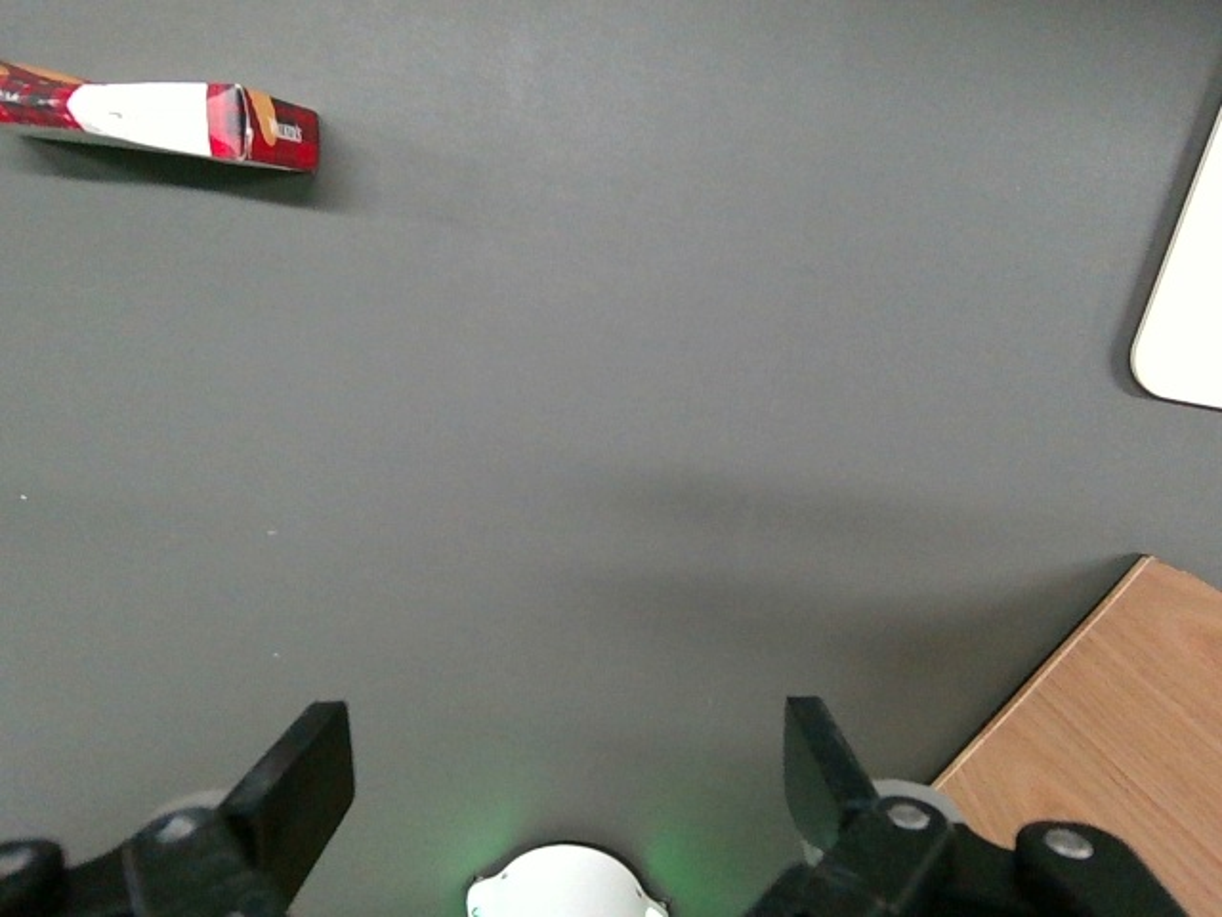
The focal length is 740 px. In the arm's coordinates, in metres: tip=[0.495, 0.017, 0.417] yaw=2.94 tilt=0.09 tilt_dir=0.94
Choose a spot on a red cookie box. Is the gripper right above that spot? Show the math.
Red cookie box: at (165, 117)
Where the gripper would land: (616, 404)
Gap right in the picture ≈ -0.250 m
Gap up in the picture ≈ 0.186 m
Picture right, in the arm's axes = (cos(yaw), sin(yaw)) = (cos(2.94), sin(2.94)) = (-0.980, 0.200)
Picture up, in the arm's axes = (-sin(yaw), cos(yaw)) = (-0.200, -0.980)
Move = gap right × picture right + gap up × picture up = -0.250 × (-0.980, 0.200) + 0.186 × (-0.200, -0.980) = (0.208, -0.232) m
Target = tip + move = (0.495, 0.017) + (0.208, -0.232) = (0.703, -0.215) m
Length of the move = √(0.208² + (-0.232)²) = 0.312 m
Lined up (within 0.02 m)? 0.312 ≥ 0.02, so no
